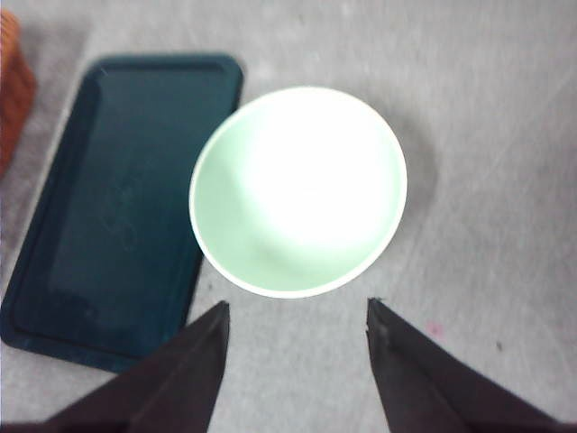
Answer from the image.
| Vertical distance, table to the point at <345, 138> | 2.0 centimetres |
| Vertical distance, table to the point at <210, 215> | 4.0 centimetres |
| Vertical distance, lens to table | 27.9 centimetres |
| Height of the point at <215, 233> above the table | 3.8 centimetres |
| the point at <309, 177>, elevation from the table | 0.0 centimetres |
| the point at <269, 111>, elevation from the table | 4.1 centimetres |
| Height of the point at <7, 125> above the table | 1.7 centimetres |
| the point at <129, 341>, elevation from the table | 0.0 centimetres |
